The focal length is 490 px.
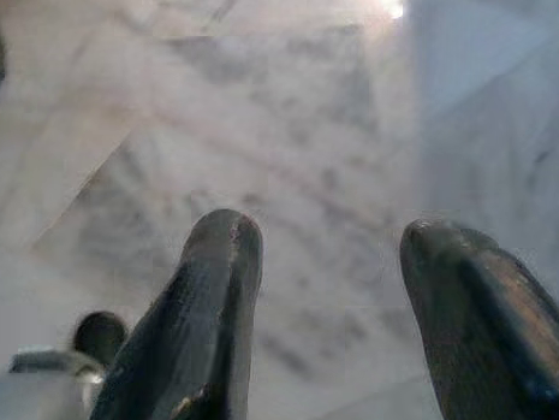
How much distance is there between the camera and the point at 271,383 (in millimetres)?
647

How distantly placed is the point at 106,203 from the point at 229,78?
0.791 feet

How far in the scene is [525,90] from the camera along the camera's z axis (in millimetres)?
793

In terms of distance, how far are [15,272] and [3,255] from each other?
2.7 cm

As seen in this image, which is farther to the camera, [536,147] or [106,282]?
[536,147]

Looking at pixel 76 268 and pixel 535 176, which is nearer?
pixel 76 268

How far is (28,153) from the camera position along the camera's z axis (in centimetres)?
63.3

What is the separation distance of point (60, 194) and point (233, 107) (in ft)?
0.85

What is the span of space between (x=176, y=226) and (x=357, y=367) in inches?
12.26

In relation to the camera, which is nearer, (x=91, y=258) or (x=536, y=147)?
(x=91, y=258)

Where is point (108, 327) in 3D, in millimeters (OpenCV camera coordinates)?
(-216, 149, 609)

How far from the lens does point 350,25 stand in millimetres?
709

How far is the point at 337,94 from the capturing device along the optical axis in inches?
27.34

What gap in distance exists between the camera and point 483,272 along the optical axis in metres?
0.07

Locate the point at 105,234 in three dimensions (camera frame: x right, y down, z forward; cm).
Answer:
(-23.1, 3.2, 63.6)

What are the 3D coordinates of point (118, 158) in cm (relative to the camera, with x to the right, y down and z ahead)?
(-21.8, -7.0, 64.8)

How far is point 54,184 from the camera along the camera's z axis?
0.63m

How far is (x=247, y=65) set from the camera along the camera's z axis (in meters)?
0.68

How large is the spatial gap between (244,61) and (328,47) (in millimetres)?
125

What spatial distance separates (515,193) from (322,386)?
407mm

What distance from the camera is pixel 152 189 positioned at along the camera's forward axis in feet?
2.13
